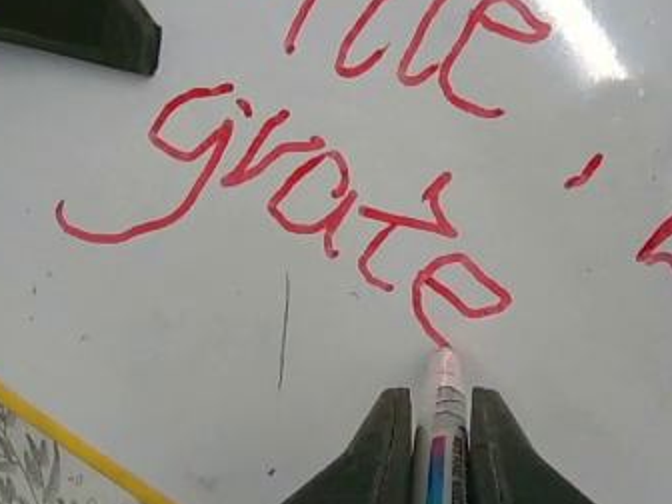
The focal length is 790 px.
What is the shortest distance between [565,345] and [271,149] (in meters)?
0.09

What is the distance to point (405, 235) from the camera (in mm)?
201

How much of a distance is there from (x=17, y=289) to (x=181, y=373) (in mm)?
55

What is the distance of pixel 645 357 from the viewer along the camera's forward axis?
18.4 cm

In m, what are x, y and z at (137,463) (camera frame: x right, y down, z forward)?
(-0.057, 0.061, 0.234)

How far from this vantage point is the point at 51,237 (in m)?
0.23

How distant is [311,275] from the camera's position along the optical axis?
210 mm

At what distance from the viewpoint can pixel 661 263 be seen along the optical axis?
181 millimetres

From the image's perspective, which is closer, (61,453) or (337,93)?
(337,93)

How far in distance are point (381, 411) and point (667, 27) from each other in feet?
0.38

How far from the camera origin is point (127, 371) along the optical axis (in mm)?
231

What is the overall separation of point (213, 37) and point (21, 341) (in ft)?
0.34

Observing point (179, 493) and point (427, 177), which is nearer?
point (427, 177)

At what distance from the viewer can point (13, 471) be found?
0.38 metres

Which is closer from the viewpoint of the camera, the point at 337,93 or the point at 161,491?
the point at 337,93

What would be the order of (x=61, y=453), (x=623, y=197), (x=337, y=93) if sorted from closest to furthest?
(x=623, y=197) → (x=337, y=93) → (x=61, y=453)

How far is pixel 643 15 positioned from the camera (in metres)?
0.18

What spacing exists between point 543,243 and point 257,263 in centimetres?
7.6

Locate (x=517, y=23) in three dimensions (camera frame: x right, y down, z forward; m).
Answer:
(0.043, -0.055, 0.187)

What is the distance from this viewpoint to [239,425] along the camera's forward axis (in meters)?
0.22

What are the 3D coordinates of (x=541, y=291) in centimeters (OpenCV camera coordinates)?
(5.1, 1.0, 19.1)

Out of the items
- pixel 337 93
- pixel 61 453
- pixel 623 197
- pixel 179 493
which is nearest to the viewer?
pixel 623 197

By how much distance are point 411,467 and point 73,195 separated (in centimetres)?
15.4
